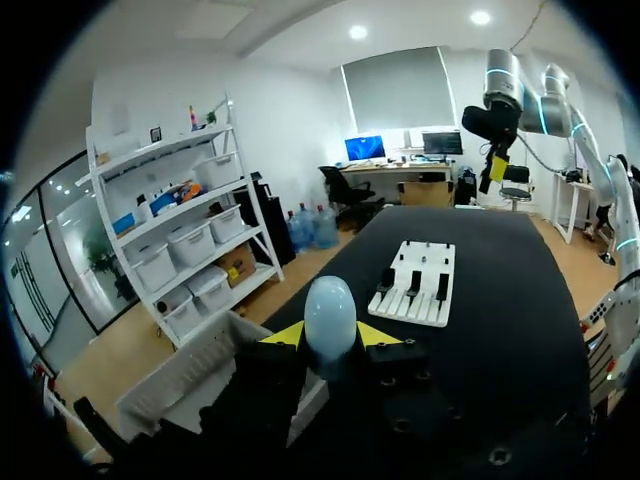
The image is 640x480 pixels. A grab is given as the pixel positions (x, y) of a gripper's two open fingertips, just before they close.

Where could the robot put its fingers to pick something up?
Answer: [[375, 283], [399, 287]]

